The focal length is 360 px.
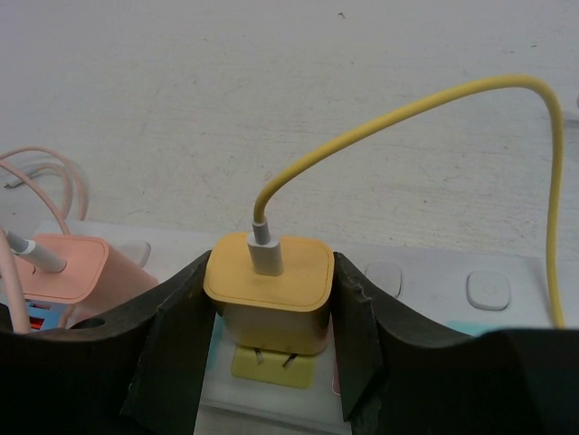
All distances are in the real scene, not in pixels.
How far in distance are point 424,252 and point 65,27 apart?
43.1 centimetres

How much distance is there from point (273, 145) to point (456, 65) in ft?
0.460

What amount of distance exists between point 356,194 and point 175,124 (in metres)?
0.151

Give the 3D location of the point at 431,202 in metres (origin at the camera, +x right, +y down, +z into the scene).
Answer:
(0.079, -0.011, 0.198)

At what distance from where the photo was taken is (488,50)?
24.7 centimetres

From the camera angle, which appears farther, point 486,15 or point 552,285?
point 486,15

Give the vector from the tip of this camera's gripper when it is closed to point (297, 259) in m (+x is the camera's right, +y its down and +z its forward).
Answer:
(0.009, -0.004, -0.029)

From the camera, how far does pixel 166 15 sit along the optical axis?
0.351 metres

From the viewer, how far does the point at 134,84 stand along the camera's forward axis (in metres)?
0.303

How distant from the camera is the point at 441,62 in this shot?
9.83 inches

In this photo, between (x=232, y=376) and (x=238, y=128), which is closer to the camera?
(x=232, y=376)

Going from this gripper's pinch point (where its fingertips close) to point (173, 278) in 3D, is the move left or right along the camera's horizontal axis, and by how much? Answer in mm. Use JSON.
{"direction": "left", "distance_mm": 31}

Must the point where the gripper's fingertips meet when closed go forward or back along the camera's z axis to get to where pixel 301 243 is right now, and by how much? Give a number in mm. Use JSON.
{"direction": "back", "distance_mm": 26}

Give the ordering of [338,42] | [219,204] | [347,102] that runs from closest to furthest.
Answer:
[219,204], [347,102], [338,42]

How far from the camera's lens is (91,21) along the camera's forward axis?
1.226 ft

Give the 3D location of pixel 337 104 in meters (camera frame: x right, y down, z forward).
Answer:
(0.034, -0.083, 0.248)

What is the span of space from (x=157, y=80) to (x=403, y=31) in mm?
205

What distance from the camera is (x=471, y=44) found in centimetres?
25.3

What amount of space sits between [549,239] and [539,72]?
127 mm

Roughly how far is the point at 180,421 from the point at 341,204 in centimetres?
14.0

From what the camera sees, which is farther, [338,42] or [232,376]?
[338,42]

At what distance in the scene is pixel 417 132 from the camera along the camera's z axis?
223 mm

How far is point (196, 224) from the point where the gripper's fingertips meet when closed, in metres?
0.088

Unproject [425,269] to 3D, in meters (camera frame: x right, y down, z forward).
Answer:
(0.069, 0.024, 0.178)

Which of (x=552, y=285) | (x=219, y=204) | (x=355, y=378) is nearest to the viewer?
(x=355, y=378)

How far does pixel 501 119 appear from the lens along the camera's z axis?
21.7cm

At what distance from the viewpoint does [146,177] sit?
247mm
